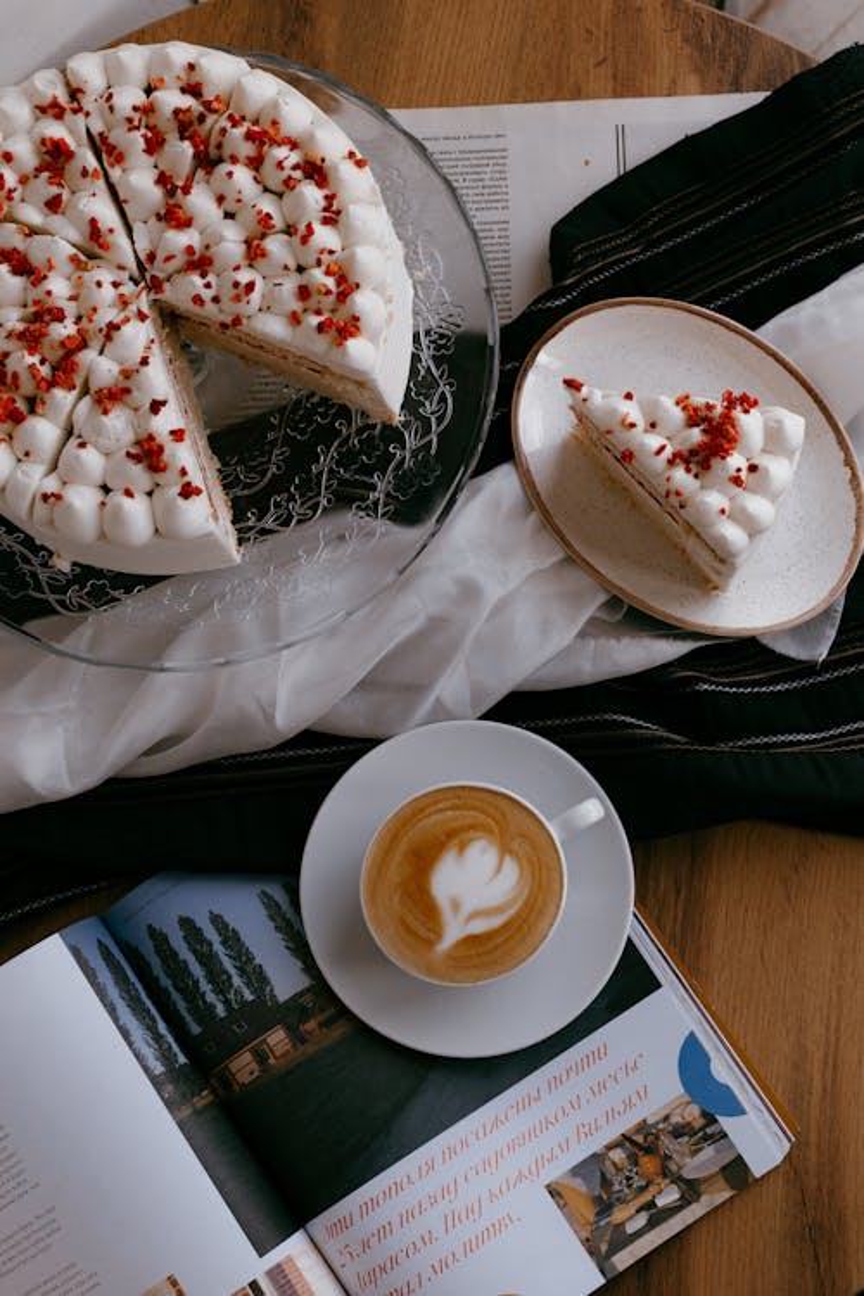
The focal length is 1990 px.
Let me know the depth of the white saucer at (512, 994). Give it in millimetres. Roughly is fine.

I'd say 898 mm.

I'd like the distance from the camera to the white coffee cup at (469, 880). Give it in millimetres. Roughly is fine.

872 mm.

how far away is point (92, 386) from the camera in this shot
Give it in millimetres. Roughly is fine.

Estimated at 842 mm.

